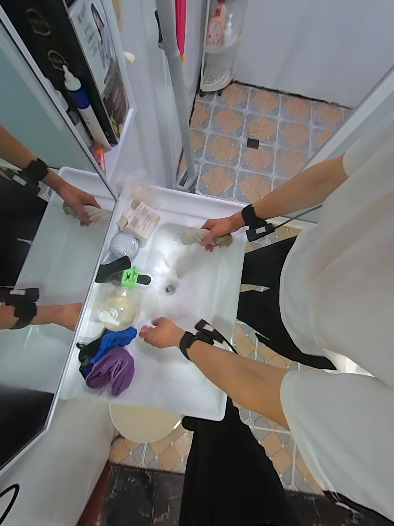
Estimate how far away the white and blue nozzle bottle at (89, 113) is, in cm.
27.4
